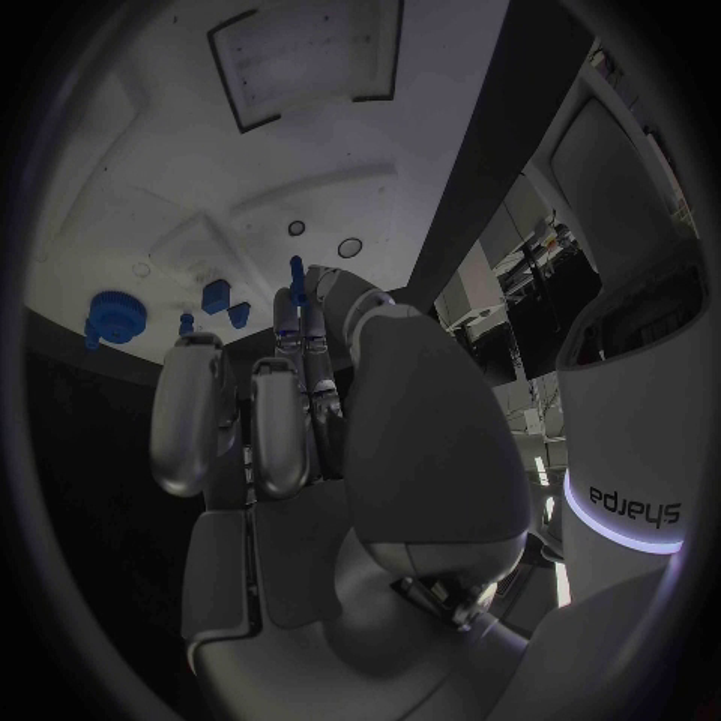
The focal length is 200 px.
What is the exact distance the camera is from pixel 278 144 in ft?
0.26

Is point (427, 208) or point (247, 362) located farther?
point (247, 362)

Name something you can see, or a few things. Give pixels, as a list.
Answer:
- slim blue peg (296, 271)

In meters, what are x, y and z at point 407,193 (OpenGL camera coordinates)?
(0.039, 0.102, -0.131)

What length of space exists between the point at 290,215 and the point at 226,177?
46 millimetres

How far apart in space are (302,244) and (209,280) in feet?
0.27

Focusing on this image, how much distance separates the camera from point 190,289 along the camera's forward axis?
0.13 m

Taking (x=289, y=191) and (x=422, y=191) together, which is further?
(x=422, y=191)

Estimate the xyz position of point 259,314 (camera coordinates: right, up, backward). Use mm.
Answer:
(-111, 41, -214)

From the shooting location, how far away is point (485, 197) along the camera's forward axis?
14.8cm

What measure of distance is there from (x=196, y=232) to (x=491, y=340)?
1743 millimetres

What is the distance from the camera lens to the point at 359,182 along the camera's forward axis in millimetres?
109

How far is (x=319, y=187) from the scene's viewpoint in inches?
4.12

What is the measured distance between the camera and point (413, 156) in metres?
0.10

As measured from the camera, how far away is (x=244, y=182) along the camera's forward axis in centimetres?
8.8

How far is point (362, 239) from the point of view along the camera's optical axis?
15.9 centimetres

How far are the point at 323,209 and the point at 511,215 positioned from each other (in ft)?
3.39

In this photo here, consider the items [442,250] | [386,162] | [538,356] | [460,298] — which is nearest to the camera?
[386,162]
